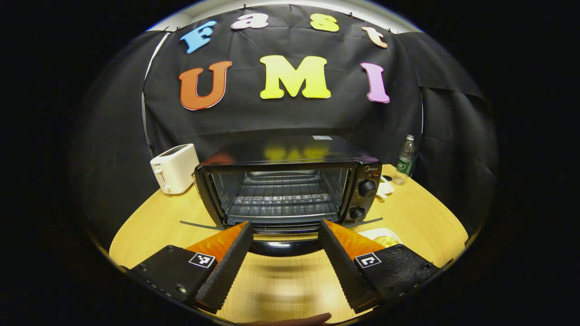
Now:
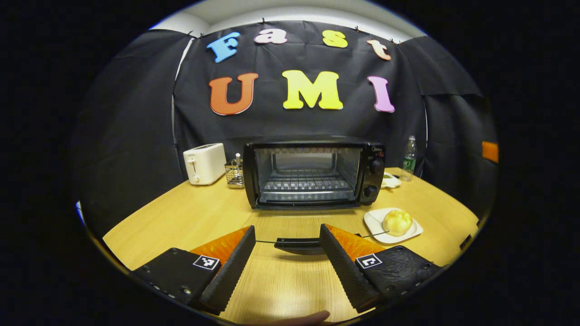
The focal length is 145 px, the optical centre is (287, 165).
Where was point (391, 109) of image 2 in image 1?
[386, 100]
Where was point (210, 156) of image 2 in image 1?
[178, 164]
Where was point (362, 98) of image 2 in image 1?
[353, 86]
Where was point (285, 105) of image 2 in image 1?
[263, 94]
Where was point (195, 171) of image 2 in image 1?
[165, 181]
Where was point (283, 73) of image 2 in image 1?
[261, 59]
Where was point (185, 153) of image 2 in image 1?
[152, 161]
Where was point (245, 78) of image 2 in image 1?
[217, 67]
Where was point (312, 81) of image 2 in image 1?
[295, 67]
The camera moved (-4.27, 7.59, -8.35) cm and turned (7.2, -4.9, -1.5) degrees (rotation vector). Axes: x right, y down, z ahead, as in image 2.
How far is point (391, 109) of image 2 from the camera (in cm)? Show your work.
Match in image 1: (386, 100)
Lens distortion: too large to triangulate
Depth by eye ≈ 67.7 cm
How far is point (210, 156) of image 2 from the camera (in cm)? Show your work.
Match in image 1: (178, 164)
Lens distortion: too large to triangulate
Depth by eye ≈ 50.3 cm
